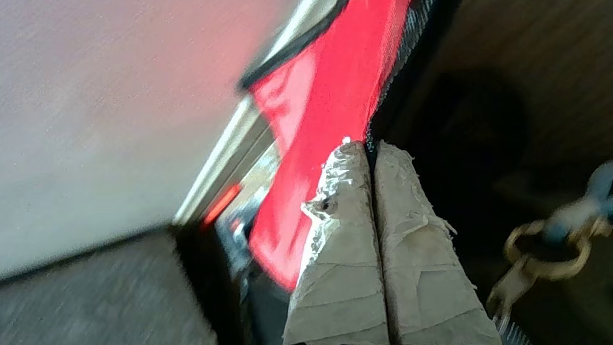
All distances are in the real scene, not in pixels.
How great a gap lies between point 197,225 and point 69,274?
227mm

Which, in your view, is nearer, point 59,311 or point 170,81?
point 170,81

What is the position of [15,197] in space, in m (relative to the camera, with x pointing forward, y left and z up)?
(0.419, 0.291, -0.026)

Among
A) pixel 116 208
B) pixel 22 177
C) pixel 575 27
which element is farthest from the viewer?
pixel 116 208

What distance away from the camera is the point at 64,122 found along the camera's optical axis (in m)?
0.339

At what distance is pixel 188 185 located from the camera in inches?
25.17

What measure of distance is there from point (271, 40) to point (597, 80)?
0.827ft

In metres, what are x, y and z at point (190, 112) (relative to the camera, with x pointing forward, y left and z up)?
(0.420, 0.118, 0.061)

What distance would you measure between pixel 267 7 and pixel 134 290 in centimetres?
54.5

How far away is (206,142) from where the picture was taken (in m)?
0.512

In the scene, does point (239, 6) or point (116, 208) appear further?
point (116, 208)

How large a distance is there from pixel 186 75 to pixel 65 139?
12.0 centimetres

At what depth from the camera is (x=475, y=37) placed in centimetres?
27.4

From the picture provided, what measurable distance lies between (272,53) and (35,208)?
1.050ft

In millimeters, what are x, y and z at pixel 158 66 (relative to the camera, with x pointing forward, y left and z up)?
(325, 116, 83)

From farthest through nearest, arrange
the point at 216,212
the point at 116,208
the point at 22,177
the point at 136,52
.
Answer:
the point at 216,212
the point at 116,208
the point at 22,177
the point at 136,52

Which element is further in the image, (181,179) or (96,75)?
(181,179)

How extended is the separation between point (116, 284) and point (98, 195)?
0.229 meters

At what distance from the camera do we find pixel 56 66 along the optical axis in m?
0.276

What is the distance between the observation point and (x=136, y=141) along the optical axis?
425mm

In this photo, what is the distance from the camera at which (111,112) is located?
355mm

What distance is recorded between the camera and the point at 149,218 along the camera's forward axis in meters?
0.696

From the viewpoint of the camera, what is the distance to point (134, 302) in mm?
666
